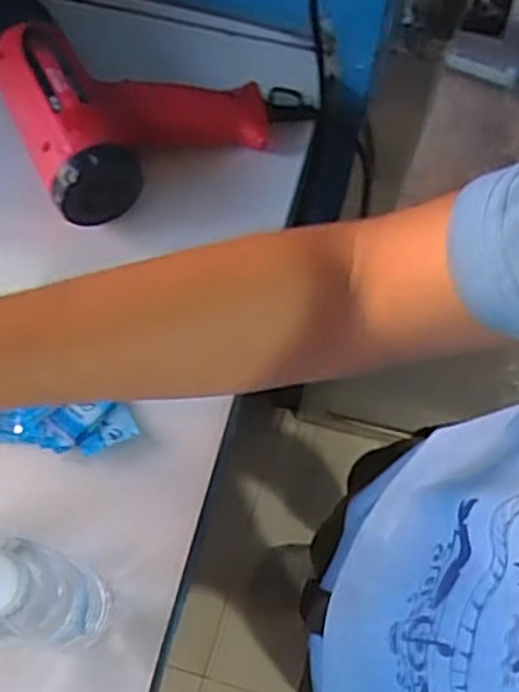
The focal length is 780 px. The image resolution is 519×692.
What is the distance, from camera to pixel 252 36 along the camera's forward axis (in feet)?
2.58

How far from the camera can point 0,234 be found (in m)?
0.68

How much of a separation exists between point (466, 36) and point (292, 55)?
0.23 m

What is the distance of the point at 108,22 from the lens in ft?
2.63

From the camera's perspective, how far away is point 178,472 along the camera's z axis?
579 mm

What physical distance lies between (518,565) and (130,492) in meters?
0.33

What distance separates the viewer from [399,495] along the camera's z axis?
485 mm

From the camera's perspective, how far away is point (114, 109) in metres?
0.67

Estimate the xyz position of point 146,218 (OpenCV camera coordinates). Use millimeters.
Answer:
(-98, -104, 695)

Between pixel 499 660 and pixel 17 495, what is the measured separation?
15.01 inches

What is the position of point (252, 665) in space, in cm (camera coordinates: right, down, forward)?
(-1.3, 59.2, 136.3)

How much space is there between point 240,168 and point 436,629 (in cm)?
45.8

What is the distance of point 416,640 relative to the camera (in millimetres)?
381

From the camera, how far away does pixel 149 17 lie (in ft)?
2.61

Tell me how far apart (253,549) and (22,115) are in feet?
3.28

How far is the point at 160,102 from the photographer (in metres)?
0.68

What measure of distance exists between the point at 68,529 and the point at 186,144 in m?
0.34

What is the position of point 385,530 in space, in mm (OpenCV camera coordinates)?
(78, 116, 475)
